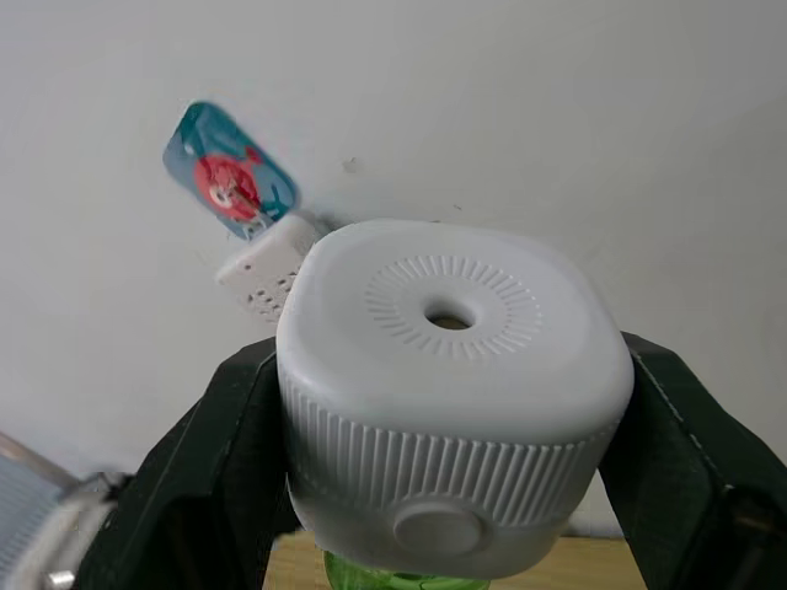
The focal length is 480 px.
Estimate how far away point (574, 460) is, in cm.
6.8
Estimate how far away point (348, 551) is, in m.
0.081
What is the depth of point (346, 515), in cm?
7.6
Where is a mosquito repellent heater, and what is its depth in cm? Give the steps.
Location: (455, 363)
Edges: (281, 385), (621, 415)
Size in pixels = √((621 - 281)² + (415 - 385)²) = 341 px
Actual size ≈ 5.0 cm
Distance from the camera = focal length × actual size / size in pixels = 480 × 5.0 / 341 = 7.0 cm
